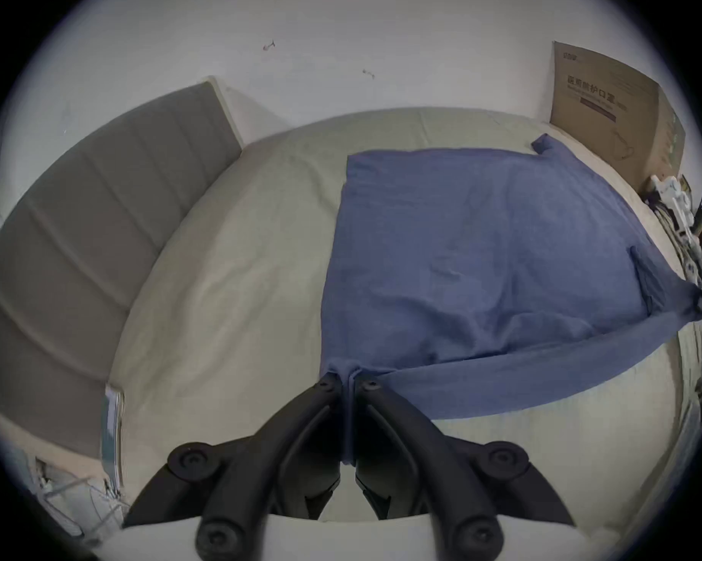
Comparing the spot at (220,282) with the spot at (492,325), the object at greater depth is the spot at (220,282).
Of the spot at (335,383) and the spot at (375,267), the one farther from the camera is the spot at (375,267).
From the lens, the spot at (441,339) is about 15 cm away.
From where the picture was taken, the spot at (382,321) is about 17 cm away.
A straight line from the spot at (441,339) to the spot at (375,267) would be 9 cm long.
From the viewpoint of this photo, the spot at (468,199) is 24 cm away.
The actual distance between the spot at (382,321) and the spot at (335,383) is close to 9 cm.
